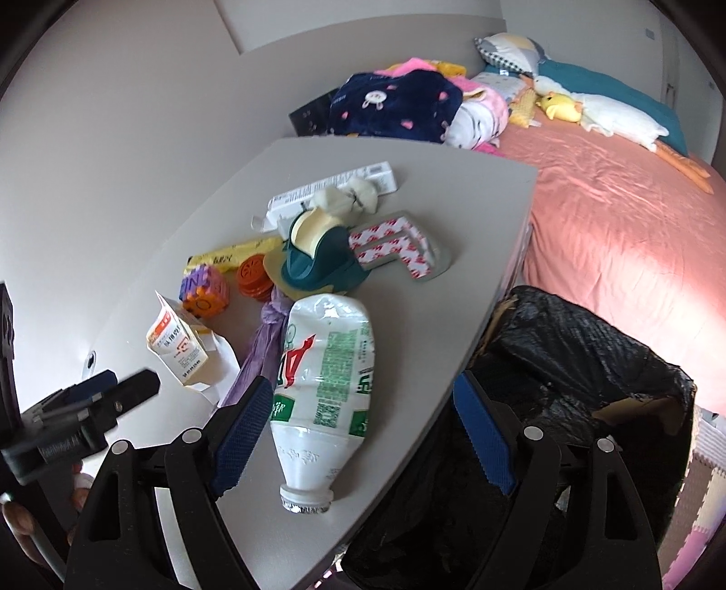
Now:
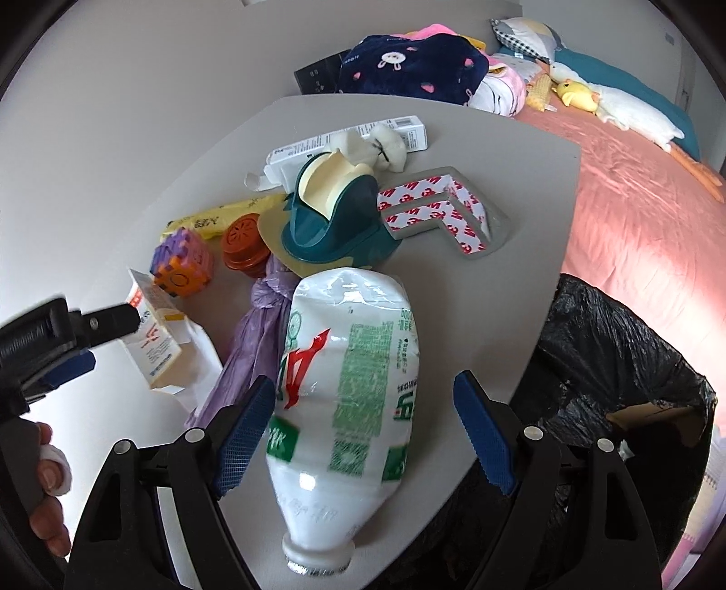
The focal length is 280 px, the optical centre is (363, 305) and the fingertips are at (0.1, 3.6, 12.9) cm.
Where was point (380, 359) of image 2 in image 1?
[348, 354]
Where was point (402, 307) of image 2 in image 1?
[363, 320]
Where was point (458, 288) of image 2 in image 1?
[410, 304]
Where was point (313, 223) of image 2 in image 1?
[302, 261]
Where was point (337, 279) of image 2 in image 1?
[320, 302]
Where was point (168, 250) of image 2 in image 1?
[194, 282]
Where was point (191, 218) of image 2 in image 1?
[209, 255]
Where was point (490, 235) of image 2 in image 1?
[434, 263]
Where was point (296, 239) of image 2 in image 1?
[291, 273]
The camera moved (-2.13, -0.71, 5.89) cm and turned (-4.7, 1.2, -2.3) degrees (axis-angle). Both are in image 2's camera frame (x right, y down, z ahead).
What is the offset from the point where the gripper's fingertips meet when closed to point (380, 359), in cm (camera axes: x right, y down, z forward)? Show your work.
Same point in image 1: (348, 354)
Lens distortion: small
With the camera's turn undone = (348, 354) rotated by (4.7, -1.2, 2.3) degrees = (341, 330)
Parallax in x = 341 − 380 = -39 px
Pixels from centre = 341 − 363 = -22 px
Depth = (focal length × move right − pixels from centre × move ahead) / parallax = (280 × (-2.13) − (-22) × 5.89) / (-39) = (-596.4 − (-129.58)) / (-39) = -466.82 / (-39) = 12.0 cm
Right of the camera = (x − centre x) × depth / focal length = (380 − 363) × 12.0 / 280 = 0.7 cm
Down from the camera = (y − centre y) × depth / focal length = (359 − 305) × 12.0 / 280 = 2.3 cm
Offset = (right, down, depth) − fingertips = (0.7, 2.3, 12.0) − (0.1, 3.6, 12.9) = (0.6, -1.3, -0.9) cm
Between the fingers? maybe
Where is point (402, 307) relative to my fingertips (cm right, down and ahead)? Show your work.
Same point in image 1: (363, 320)
Lens distortion: small
With the camera's turn undone = (363, 320) rotated by (4.7, -1.2, 2.3) degrees = (357, 297)
Parallax in x = 357 − 402 = -45 px
Pixels from centre = 357 − 363 = -6 px
Depth = (focal length × move right − pixels from centre × move ahead) / parallax = (280 × (-2.13) − (-6) × 5.89) / (-45) = (-596.4 − (-35.34)) / (-45) = -561.06 / (-45) = 12.5 cm
Right of the camera = (x − centre x) × depth / focal length = (402 − 363) × 12.5 / 280 = 1.7 cm
Down from the camera = (y − centre y) × depth / focal length = (307 − 305) × 12.5 / 280 = 0.1 cm
Offset = (right, down, depth) − fingertips = (1.7, 0.1, 12.5) − (0.1, 3.6, 12.9) = (1.6, -3.5, -0.4) cm
Between the fingers? no
